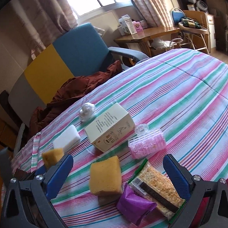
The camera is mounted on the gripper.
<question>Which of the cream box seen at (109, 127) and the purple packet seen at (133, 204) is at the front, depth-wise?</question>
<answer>The purple packet</answer>
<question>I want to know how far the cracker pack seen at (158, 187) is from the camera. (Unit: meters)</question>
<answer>0.125 meters</answer>
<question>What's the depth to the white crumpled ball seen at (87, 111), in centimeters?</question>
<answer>31.3 centimeters</answer>
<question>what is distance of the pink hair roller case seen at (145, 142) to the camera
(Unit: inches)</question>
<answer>6.9 inches</answer>
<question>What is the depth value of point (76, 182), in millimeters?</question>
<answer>210 millimeters</answer>
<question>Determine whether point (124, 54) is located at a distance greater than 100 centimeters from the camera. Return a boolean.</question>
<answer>False</answer>
